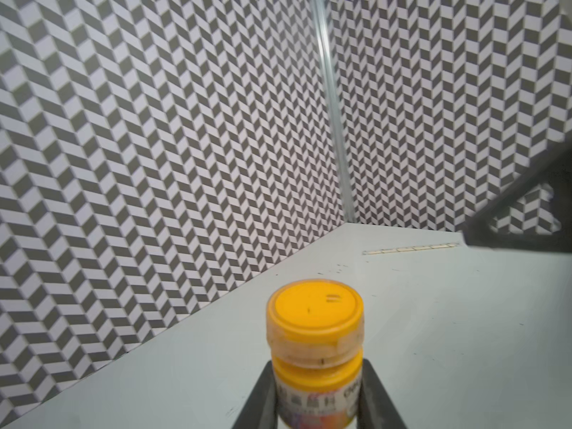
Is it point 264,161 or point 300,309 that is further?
point 264,161

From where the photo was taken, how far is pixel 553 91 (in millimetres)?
425

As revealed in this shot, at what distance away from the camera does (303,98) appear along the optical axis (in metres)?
0.707

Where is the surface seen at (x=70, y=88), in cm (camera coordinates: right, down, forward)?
(-34.1, -18.6, 43.0)

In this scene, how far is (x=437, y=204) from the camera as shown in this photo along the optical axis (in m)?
0.633

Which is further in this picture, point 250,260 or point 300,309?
point 250,260

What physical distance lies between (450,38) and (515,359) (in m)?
0.595

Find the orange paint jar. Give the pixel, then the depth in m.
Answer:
(316, 371), 0.071 m

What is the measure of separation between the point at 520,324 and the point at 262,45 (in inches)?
28.48

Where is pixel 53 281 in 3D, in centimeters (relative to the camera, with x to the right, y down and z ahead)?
(-38.1, 10.6, 42.4)

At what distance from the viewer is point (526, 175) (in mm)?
132

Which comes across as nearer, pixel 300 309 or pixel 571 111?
pixel 300 309

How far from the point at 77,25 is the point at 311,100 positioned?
50.7 centimetres

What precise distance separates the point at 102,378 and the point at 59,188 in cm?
30.2

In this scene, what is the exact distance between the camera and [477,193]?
21.92 inches

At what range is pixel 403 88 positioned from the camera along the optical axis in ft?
2.016

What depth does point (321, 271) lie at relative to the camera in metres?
0.548

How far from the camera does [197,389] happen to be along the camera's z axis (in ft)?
1.111
